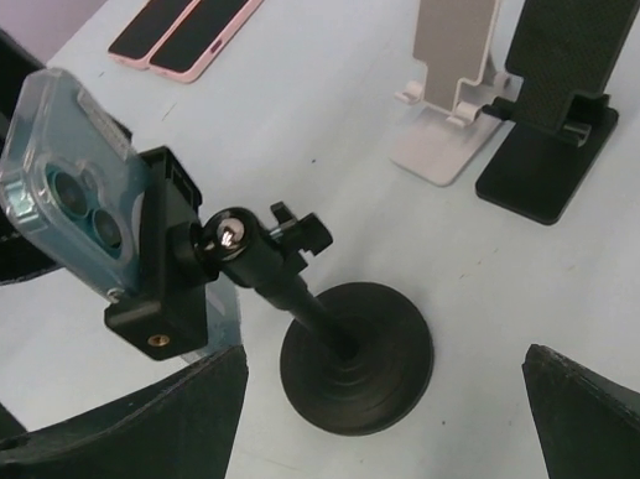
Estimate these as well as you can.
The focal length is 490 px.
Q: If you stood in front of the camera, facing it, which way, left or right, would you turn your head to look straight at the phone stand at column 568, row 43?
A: left
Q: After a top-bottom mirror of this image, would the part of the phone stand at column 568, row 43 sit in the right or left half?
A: right
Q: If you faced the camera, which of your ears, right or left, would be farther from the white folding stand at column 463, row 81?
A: right
